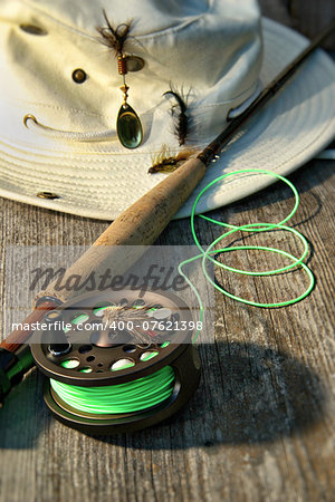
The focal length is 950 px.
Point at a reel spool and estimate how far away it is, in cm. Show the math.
Position in the image: (118, 361)
Endpoints: (45, 373), (194, 348)
Size in pixels = √((194 - 45)² + (373 - 348)²) = 151 px
Physical size ≈ 7.8 cm
Depth = focal length × physical size / size in pixels = 950 × 7.8 / 151 = 49.1 cm
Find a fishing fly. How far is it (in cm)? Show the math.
Position in the image: (180, 116)
Endpoints: (173, 89), (183, 144)
Size in pixels = √((183 - 173)² + (144 - 89)²) = 56 px
Physical size ≈ 4.0 cm
Depth = focal length × physical size / size in pixels = 950 × 4.0 / 56 = 67.9 cm
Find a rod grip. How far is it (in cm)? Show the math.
Position in the image: (133, 228)
Endpoints: (37, 297), (204, 165)
Size in pixels = √((204 - 37)² + (297 - 165)²) = 213 px
Physical size ≈ 13.3 cm
Depth = focal length × physical size / size in pixels = 950 × 13.3 / 213 = 59.3 cm
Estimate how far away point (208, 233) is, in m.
0.63
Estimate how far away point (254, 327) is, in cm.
55.5
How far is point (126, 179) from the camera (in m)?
0.66
